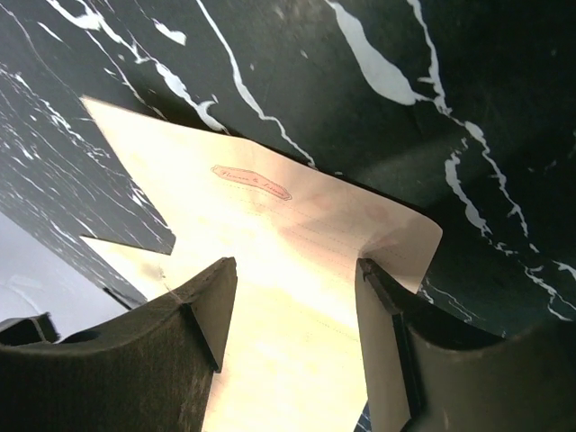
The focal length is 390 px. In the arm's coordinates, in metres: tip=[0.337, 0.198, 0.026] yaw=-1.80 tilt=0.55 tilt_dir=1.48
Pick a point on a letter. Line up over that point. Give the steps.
Letter: at (265, 207)
Spot straight below the gripper: (310, 242)
Gap right in the image ≈ -0.021 m
Gap up in the image ≈ 0.010 m
Image right, in the arm's axes = (cos(yaw), sin(yaw)) = (cos(-1.80), sin(-1.80)) = (-0.227, -0.974)
Image up, in the arm's axes = (-sin(yaw), cos(yaw)) = (0.974, -0.227)
Move = gap right × image right + gap up × image up = -0.021 × (-0.227, -0.974) + 0.010 × (0.974, -0.227) = (0.015, 0.018) m
New position = tip + move = (0.337, 0.198) + (0.015, 0.018) = (0.352, 0.216) m
Distance to move = √(0.015² + 0.018²) = 0.023 m
Lined up before moving (within 0.02 m)? 0.023 ≥ 0.02, so no
